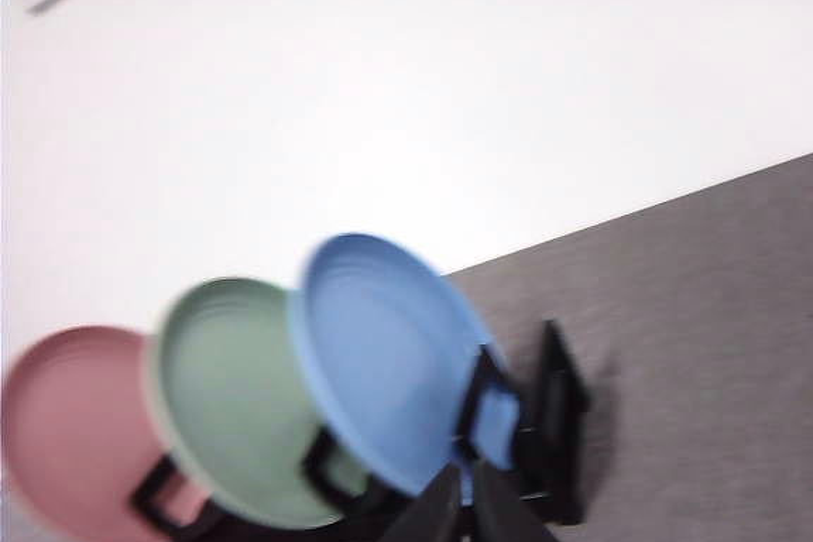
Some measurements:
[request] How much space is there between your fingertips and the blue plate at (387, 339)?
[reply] 334 millimetres.
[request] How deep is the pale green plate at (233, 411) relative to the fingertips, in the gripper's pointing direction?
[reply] 289 millimetres.
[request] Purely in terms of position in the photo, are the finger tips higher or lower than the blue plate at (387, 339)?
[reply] Lower.
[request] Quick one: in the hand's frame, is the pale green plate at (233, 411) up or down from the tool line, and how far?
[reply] Down by 140 millimetres.
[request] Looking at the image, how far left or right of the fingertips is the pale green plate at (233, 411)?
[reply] Left by 159 millimetres.
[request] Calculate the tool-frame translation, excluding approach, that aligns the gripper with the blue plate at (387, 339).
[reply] Left by 54 millimetres / down by 97 millimetres.
